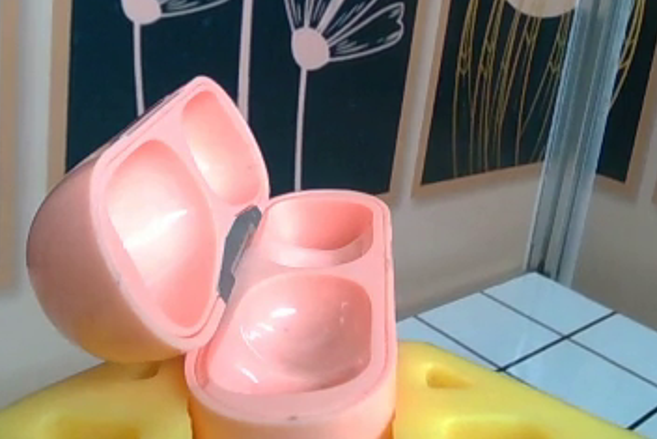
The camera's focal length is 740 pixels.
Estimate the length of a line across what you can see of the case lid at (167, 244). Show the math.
Physical span ~ 2.2 cm
Edge pixels: (96, 153), (221, 312)
Apparent span = sqrt((221 - 96)**2 + (312 - 153)**2) = 202 px
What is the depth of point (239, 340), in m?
0.078
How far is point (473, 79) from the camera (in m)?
0.707
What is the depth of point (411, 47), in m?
0.641
